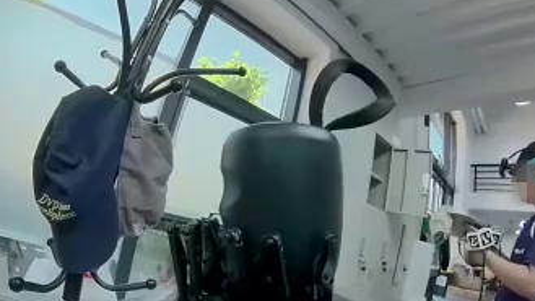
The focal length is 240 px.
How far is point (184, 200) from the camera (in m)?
1.408
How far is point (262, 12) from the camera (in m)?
1.519
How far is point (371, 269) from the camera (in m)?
1.250
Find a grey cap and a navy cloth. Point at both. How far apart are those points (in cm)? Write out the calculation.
Grey cap: at (147, 157), depth ≈ 38.8 cm
Navy cloth: at (82, 139), depth ≈ 31.8 cm
Gap across the image ≈ 8.0 cm
Depth gap = 38.8 - 31.8 = 7.0 cm
Straight-line distance = √(gap across the image² + depth gap²) = √(8.0² + 7.0²) = 10.6 cm
